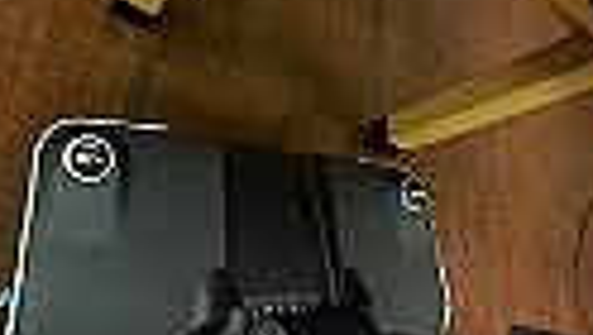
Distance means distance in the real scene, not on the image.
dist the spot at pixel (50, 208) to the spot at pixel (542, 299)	154 cm
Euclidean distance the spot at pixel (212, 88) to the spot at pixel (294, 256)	46 cm
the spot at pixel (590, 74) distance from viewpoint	73 cm
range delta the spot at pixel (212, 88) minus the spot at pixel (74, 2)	13 cm
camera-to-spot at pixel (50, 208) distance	48 cm
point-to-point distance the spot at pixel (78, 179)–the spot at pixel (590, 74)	80 cm
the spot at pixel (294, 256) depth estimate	65 cm
